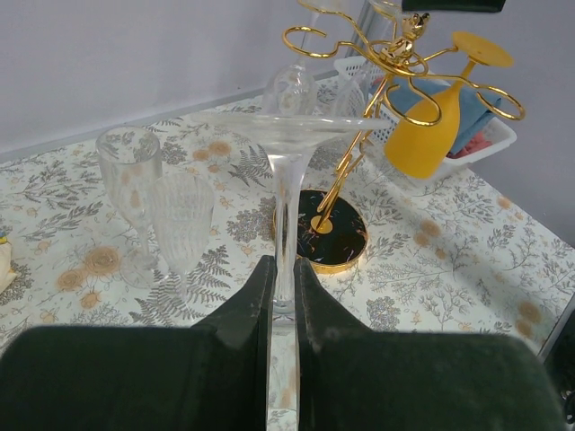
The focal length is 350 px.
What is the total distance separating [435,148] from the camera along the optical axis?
17.96 inches

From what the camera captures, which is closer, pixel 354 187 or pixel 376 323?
pixel 376 323

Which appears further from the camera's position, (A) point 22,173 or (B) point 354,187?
(B) point 354,187

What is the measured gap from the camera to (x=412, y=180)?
0.695m

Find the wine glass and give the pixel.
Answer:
(287, 198)

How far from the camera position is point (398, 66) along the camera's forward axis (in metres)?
0.346

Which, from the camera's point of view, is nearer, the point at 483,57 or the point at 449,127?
the point at 483,57

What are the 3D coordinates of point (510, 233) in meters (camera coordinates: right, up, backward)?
(0.432, -0.025, -0.676)

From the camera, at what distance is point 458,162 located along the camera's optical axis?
597 mm

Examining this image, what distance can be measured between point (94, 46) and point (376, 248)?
539mm

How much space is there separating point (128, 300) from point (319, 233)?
0.281 metres

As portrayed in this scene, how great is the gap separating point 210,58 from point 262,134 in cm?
64.2

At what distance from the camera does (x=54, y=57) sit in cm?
49.7

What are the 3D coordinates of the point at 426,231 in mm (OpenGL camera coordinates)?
(246, -20, -627)

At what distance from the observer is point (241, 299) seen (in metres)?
0.096

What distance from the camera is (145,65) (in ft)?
1.965

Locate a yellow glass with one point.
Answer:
(421, 135)

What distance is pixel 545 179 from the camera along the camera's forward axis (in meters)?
0.739

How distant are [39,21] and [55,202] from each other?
240 millimetres
